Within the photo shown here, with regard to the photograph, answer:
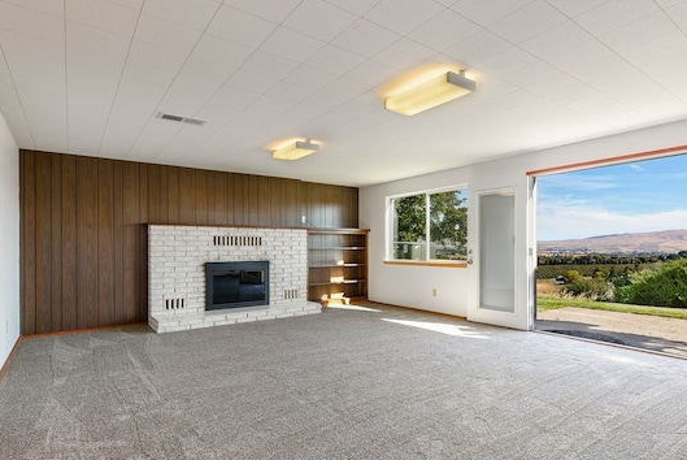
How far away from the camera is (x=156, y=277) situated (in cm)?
591

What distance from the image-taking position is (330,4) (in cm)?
213

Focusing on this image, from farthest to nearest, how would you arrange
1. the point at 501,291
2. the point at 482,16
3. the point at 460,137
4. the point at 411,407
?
the point at 501,291 → the point at 460,137 → the point at 411,407 → the point at 482,16

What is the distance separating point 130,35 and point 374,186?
6.10 m

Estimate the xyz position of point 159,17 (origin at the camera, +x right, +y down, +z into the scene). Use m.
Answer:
(-1.02, -1.17, 2.27)

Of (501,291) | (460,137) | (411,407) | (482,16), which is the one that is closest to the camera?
(482,16)

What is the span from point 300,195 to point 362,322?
2950 mm

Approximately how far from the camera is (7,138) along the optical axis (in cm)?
425

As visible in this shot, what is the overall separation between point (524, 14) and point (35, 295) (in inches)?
246

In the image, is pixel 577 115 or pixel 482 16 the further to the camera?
pixel 577 115

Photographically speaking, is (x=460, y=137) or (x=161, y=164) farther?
(x=161, y=164)

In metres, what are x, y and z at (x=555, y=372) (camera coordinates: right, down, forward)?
(1.92, 1.30, 3.54)

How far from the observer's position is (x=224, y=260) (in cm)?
649

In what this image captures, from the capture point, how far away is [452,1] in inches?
82.7

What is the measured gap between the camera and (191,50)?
105 inches

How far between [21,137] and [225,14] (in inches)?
156

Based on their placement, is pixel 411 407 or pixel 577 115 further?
pixel 577 115

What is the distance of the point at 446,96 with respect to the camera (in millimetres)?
3106

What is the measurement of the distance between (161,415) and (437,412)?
73.6 inches

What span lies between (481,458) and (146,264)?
551cm

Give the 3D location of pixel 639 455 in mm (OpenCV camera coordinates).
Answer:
(1613, 1228, 2096)

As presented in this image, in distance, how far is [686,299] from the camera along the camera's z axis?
717 centimetres

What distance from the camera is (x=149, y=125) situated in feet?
14.1
